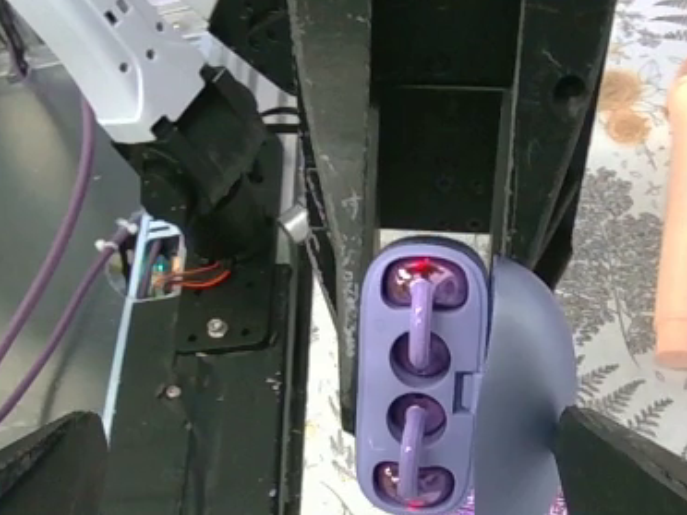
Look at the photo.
How far does point <253, 434> lie from the point of view of this shot in cm? A rough figure will do. Tell me briefly. Point <253, 434> appears at a camera distance of 52 cm.
How far off is point <577, 504> from whoever took this picture in cm? A rough figure will do. Answer in a sentence. Relative to the camera, point <577, 504> sits at a depth of 14 cm.
Distance of point <481, 30> from the lens in cm? A rough figure will do. Tell me briefly. The depth at point <481, 30> is 21 cm.
Estimate the true distance between point <32, 504> and point <253, 434>. Measure in cm. A rough figure will do. Tell me briefly. Straight-line distance, point <32, 504> to point <253, 434>: 41 cm.
Tell me which of point <32, 504> and point <298, 477> sits nearer to the lens. Answer in a sentence. Of point <32, 504> and point <298, 477>, the one in front from the camera's view is point <32, 504>.
How far from point <298, 477> is point <575, 54> in cm? A rough figure will do. Tell me briefly. Straight-line distance, point <575, 54> to point <298, 477>: 37 cm.
